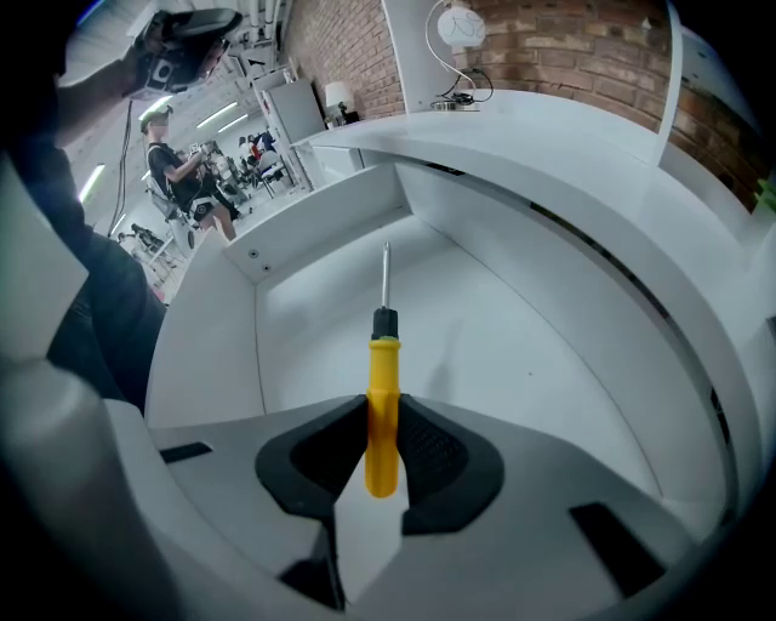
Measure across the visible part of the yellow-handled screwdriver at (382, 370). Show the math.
True size ≈ 1.7 cm
Edge pixels: (369, 370), (398, 370)
Size in the image = 398 − 369 = 29 px
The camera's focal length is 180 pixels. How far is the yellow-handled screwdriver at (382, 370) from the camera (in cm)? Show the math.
Distance = focal length × true size ÷ size in the image = 180 × 1.7 ÷ 29 = 10.6 cm
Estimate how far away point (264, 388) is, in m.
0.167
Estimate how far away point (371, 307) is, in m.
0.196
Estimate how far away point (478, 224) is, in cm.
16.8
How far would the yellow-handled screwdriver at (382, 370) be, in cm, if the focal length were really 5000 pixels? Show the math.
Distance = focal length × true size ÷ size in the image = 5000 × 1.7 ÷ 29 = 293.1 cm
